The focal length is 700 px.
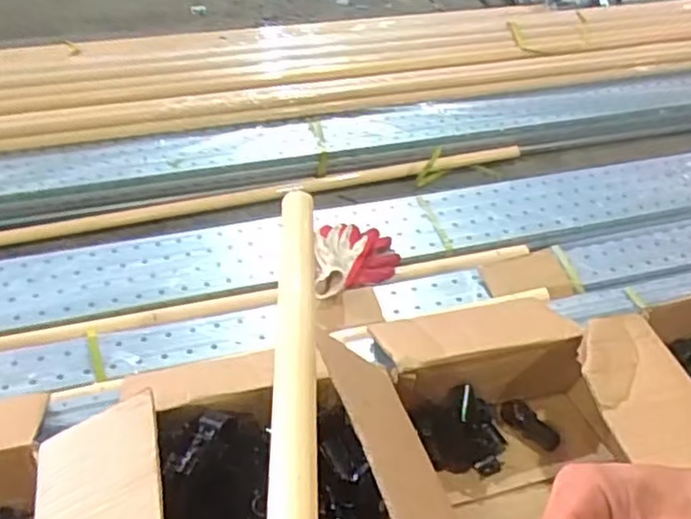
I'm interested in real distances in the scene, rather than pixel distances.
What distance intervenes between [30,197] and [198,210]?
0.30 metres

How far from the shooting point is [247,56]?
1.55 m

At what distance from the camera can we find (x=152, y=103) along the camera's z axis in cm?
142.0

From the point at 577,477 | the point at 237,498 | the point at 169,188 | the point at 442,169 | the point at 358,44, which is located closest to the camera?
the point at 577,477

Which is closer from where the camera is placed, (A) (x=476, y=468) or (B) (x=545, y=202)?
(A) (x=476, y=468)

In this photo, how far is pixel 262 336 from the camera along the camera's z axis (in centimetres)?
103.4

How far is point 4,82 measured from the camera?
1.44 meters

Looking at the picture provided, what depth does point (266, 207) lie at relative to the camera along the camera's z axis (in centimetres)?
139.4

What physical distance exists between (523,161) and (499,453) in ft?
2.83

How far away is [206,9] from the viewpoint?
2.03 metres

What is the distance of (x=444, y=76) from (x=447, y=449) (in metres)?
0.98

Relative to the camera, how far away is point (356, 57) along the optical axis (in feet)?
5.21

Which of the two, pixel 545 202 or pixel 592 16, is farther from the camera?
pixel 592 16

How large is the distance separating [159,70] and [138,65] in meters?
0.05

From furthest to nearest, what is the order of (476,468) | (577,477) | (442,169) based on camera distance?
(442,169)
(476,468)
(577,477)

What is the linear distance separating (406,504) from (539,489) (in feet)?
1.09

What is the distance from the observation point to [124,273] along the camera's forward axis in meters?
1.11

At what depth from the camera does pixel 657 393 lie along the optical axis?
0.80m

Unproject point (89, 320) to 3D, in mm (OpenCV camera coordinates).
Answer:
(-382, 91, 1041)

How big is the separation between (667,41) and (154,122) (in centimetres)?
130.2

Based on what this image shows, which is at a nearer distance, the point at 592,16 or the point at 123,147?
the point at 123,147

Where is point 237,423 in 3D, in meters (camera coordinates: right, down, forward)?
(-0.120, 0.181, 0.771)

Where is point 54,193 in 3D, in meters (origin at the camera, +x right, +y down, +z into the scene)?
(-0.533, -0.121, 1.283)
